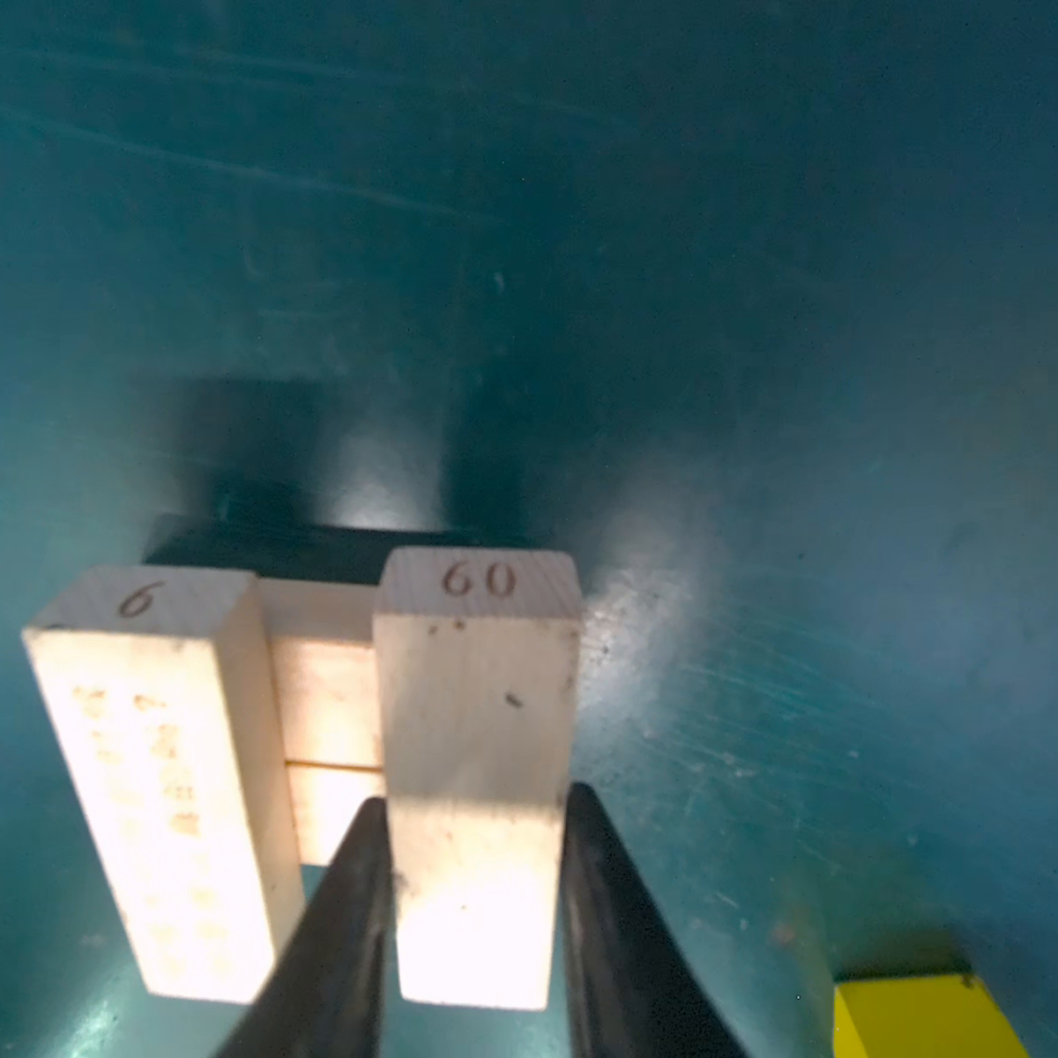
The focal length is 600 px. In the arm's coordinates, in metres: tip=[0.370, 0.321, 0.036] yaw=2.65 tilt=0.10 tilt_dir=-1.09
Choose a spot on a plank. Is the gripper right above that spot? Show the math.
Plank: at (475, 614)
Going straight down, the gripper lands at: (452, 827)
Error right in the image ≈ 0.004 m
Error up in the image ≈ 0.044 m
Image right, in the arm's axes = (cos(yaw), sin(yaw)) = (cos(2.65), sin(2.65)) = (-0.882, 0.472)
Image up, in the arm's axes = (-sin(yaw), cos(yaw)) = (-0.472, -0.882)
Move = error right * image right + error up * image up = 0.004 * (-0.882, 0.472) + 0.044 * (-0.472, -0.882) = (-0.024, -0.037) m
Goal = tip + move = (0.370, 0.321) + (-0.024, -0.037) = (0.346, 0.284) m
Distance to move = sqrt((-0.024)^2 + (-0.037)^2) = 0.044 m
Lined up (within 0.02 m)? 0.044 >= 0.02, so no
